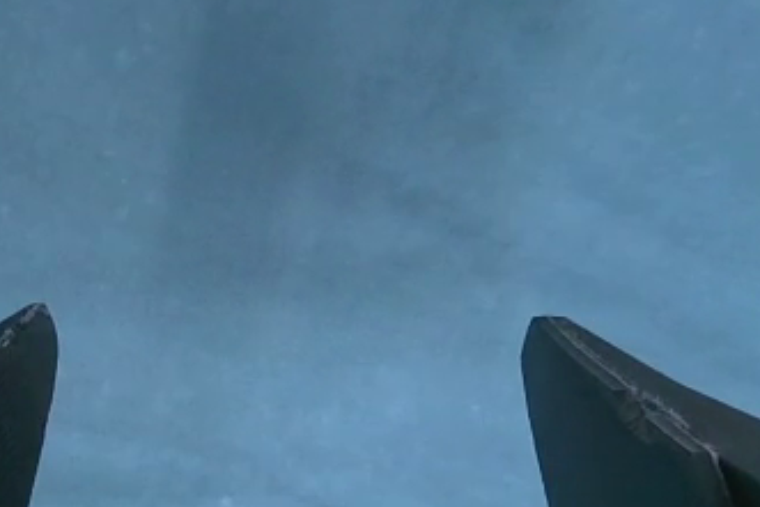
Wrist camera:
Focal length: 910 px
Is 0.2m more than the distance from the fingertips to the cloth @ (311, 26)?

yes

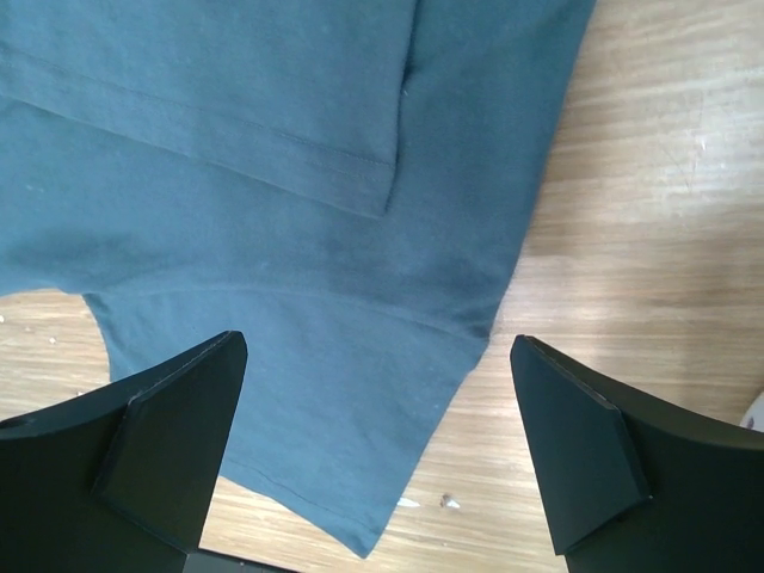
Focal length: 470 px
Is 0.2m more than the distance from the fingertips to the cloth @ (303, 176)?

yes

